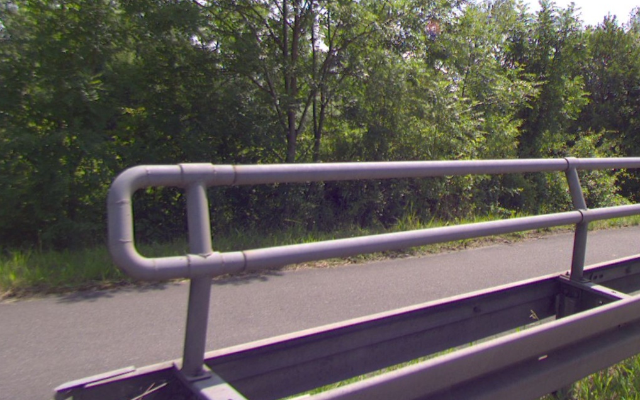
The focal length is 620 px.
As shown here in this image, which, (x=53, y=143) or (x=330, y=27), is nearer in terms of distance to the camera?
(x=53, y=143)

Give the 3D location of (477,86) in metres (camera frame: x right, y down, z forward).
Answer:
(2.78, -1.92, 10.69)

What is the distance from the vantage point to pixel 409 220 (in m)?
8.61

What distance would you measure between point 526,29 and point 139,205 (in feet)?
29.2

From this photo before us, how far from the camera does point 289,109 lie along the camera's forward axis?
7847mm

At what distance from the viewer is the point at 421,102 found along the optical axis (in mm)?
10325

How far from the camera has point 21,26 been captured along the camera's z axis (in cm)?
611

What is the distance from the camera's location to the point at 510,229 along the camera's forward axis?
7222mm

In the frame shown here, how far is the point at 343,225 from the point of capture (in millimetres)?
8009

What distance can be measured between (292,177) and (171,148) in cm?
228

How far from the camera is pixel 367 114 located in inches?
336

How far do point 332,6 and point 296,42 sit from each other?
1095mm

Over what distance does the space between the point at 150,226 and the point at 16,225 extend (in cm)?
137

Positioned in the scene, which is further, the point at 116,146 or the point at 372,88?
the point at 372,88

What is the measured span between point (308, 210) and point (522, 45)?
23.0 ft

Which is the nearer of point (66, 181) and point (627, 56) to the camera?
point (66, 181)

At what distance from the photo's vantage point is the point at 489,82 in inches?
440

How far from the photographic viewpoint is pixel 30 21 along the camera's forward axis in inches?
255

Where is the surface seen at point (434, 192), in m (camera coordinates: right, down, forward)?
(1.71, -0.11, 9.18)

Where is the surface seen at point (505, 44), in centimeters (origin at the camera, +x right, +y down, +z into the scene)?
(343, -277, 1107)

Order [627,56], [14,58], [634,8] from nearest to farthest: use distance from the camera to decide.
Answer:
[14,58] < [627,56] < [634,8]

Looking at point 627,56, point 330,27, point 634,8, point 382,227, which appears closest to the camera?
point 382,227

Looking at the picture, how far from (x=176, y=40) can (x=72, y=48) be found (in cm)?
115
